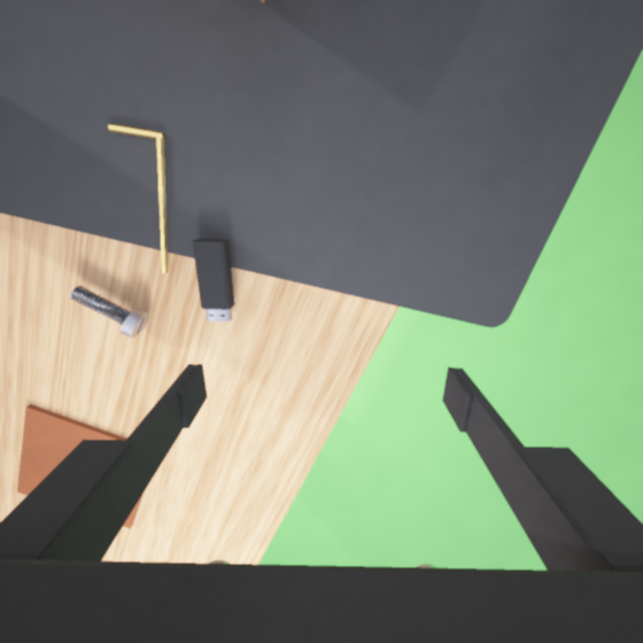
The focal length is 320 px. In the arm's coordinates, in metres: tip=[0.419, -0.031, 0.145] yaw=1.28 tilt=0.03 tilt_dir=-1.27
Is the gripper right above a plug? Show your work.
Plug: at (215, 278)
Spot straight below the gripper: (328, 319)
Offset right in the picture ≈ -0.065 m
Offset up in the picture ≈ 0.029 m
Picture right, in the arm's axes = (cos(yaw), sin(yaw)) = (cos(1.28), sin(1.28)) = (0.287, 0.958)
Picture up, in the arm's axes = (-sin(yaw), cos(yaw)) = (-0.958, 0.287)
Move = offset right × picture right + offset up × picture up = -0.065 × (0.287, 0.958) + 0.029 × (-0.958, 0.287) = (-0.046, -0.054) m
New position = tip + move = (0.419, -0.031) + (-0.046, -0.054) = (0.373, -0.085) m
Length of the move = √((-0.046)² + (-0.054)²) = 0.071 m
Lined up (within 0.02 m)? 0.071 ≥ 0.02, so no
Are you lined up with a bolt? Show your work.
Bolt: at (113, 311)
Spot straight below the gripper: (328, 319)
Offset right in the picture ≈ -0.130 m
Offset up in the picture ≈ 0.007 m
Picture right, in the arm's axes = (cos(yaw), sin(yaw)) = (cos(1.28), sin(1.28)) = (0.287, 0.958)
Picture up, in the arm's axes = (-sin(yaw), cos(yaw)) = (-0.958, 0.287)
Move = offset right × picture right + offset up × picture up = -0.130 × (0.287, 0.958) + 0.007 × (-0.958, 0.287) = (-0.044, -0.123) m
New position = tip + move = (0.419, -0.031) + (-0.044, -0.123) = (0.375, -0.154) m
Length of the move = √((-0.044)² + (-0.123)²) = 0.131 m
Lined up (within 0.02 m)? 0.131 ≥ 0.02, so no
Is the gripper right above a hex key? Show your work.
Hex key: at (161, 179)
Spot straight below the gripper: (328, 319)
Offset right in the picture ≈ -0.091 m
Offset up in the picture ≈ 0.080 m
Picture right, in the arm's axes = (cos(yaw), sin(yaw)) = (cos(1.28), sin(1.28)) = (0.287, 0.958)
Picture up, in the arm's axes = (-sin(yaw), cos(yaw)) = (-0.958, 0.287)
Move = offset right × picture right + offset up × picture up = -0.091 × (0.287, 0.958) + 0.080 × (-0.958, 0.287) = (-0.103, -0.064) m
New position = tip + move = (0.419, -0.031) + (-0.103, -0.064) = (0.316, -0.095) m
Length of the move = √((-0.103)² + (-0.064)²) = 0.121 m
Lined up (within 0.02 m)? 0.121 ≥ 0.02, so no
